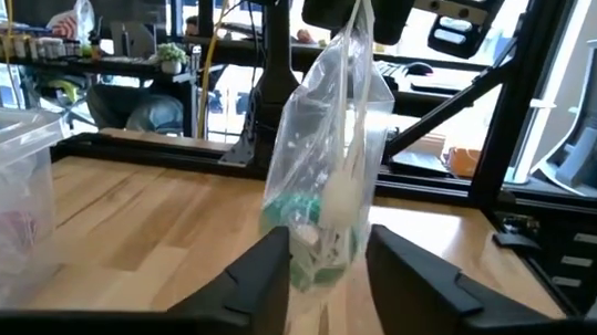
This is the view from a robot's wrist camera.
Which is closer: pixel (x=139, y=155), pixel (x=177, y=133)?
Pixel (x=139, y=155).
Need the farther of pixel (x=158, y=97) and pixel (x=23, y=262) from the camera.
That's pixel (x=158, y=97).
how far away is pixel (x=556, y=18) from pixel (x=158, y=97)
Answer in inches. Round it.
Close to 84 inches.
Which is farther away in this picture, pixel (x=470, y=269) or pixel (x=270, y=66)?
My answer is pixel (x=270, y=66).
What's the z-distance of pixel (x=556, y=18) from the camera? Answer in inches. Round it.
Its depth is about 19 inches.
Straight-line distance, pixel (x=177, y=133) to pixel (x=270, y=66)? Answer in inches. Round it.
Roughly 77 inches.
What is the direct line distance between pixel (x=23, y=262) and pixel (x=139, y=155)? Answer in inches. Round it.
That's roughly 13 inches.
